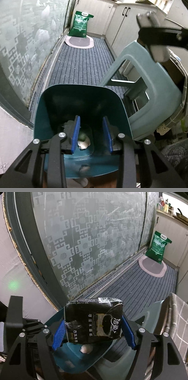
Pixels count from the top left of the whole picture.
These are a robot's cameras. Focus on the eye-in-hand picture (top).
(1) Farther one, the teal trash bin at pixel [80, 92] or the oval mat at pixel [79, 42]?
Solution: oval mat
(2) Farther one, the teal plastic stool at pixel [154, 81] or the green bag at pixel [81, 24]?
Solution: green bag
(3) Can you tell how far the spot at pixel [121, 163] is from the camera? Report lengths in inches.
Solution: 1.9
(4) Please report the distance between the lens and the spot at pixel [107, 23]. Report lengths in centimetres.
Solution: 105.0
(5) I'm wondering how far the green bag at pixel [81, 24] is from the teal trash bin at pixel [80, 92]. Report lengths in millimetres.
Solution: 1208
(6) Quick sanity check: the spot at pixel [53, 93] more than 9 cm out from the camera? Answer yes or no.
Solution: Yes
